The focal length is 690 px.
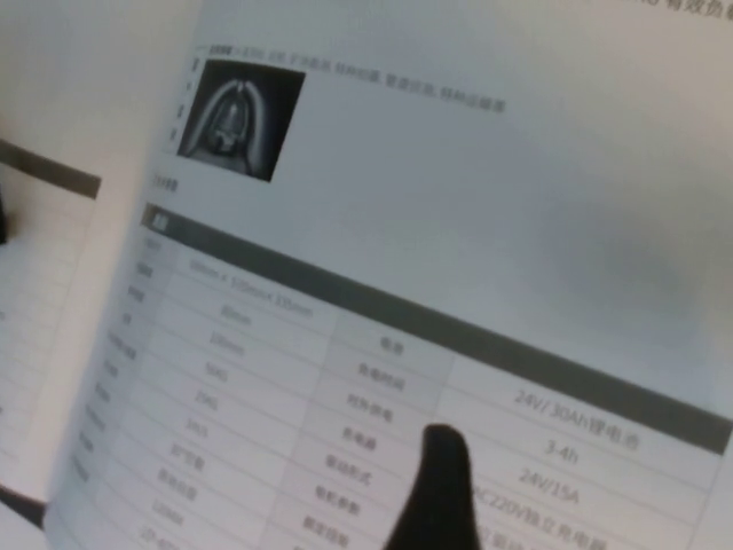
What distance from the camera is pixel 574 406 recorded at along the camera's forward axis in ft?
0.537

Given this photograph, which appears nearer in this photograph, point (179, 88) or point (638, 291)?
point (638, 291)

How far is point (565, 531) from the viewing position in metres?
0.162

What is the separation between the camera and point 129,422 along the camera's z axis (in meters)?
0.220

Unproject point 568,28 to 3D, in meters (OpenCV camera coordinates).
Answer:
(0.050, -0.064, 0.172)

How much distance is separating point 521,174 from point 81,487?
0.563 feet

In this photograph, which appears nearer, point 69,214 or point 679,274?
point 679,274

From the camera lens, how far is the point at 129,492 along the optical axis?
216 mm

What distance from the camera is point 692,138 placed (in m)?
0.159

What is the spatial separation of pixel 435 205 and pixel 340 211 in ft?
0.092

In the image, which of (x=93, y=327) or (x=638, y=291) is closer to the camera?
(x=638, y=291)

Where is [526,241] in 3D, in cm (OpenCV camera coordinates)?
(4.0, -1.2, 17.1)

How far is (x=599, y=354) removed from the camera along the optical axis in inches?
6.40

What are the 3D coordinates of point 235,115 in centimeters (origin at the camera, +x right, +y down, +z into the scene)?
(-4.0, -5.4, 21.6)

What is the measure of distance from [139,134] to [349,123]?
8.3 cm

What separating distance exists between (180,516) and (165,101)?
0.132 meters

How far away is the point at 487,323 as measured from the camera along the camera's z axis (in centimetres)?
17.3

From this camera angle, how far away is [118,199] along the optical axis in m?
0.239

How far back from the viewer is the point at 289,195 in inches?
7.94

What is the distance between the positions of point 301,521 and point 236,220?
3.50 inches

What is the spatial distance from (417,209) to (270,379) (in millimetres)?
63
